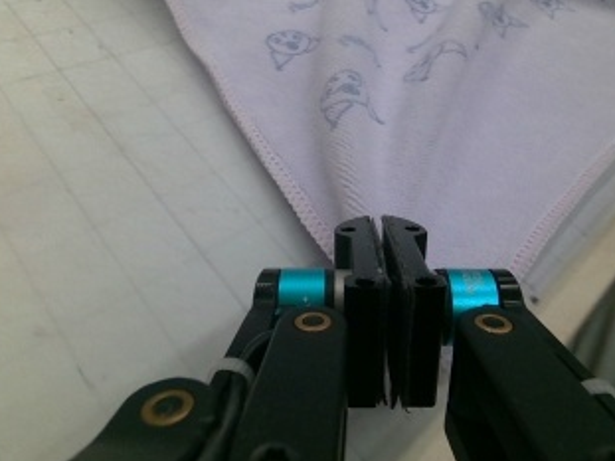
<question>Of the two, the spot at pixel column 238, row 177 and the spot at pixel column 14, row 236, which one is farther back? Return JSON.</question>
<answer>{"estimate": "spot at pixel column 238, row 177"}</answer>
<question>Which of the spot at pixel column 406, row 297 and the spot at pixel column 406, row 127 is at the front, depth-wise? Return JSON.</question>
<answer>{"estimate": "spot at pixel column 406, row 297"}</answer>
<question>Distance from camera to the cloth at column 469, row 115: does it exceed 0.11 metres? Return JSON.</question>
<answer>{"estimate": true}</answer>
<question>Tell me the distance between the camera and the spot at pixel column 493, row 141. Answer in meters. Return JSON.</question>
<answer>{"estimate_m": 0.178}</answer>
<question>How much distance separates the camera from the spot at pixel column 76, row 68 (meters)? Return JSON.</question>
<answer>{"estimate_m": 0.165}</answer>
